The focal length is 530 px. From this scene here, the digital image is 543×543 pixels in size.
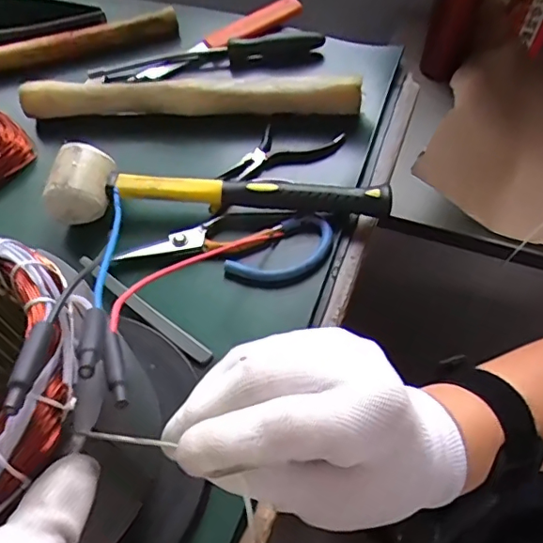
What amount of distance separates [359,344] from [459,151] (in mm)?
849

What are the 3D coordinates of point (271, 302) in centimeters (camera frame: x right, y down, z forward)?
(0.0, 2.3, 40.8)

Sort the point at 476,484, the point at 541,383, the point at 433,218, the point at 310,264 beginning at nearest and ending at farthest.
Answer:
1. the point at 476,484
2. the point at 541,383
3. the point at 310,264
4. the point at 433,218

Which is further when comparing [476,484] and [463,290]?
[463,290]

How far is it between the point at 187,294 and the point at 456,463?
0.240 metres

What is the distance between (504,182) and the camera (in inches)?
40.44

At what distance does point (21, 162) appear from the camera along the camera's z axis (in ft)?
1.667

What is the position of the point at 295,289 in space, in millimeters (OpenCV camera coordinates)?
(19, 14, 414)

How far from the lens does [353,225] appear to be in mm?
455

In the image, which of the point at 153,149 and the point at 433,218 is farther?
the point at 433,218

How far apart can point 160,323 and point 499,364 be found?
23.2 cm

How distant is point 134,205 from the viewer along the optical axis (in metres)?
0.472

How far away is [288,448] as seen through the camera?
0.176m

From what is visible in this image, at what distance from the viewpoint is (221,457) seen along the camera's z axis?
0.581 feet

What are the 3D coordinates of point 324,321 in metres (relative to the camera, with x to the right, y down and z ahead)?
(0.041, 0.039, 0.412)

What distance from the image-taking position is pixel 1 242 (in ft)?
0.775

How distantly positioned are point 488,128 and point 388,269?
338mm

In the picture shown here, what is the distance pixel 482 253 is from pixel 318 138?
0.273 m

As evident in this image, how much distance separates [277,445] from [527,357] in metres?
0.180

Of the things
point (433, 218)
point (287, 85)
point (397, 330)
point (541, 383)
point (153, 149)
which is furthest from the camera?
point (397, 330)

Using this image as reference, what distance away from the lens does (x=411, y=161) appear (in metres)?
0.603

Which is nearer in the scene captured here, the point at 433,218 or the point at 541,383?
the point at 541,383

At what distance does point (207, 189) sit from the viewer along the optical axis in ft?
1.444
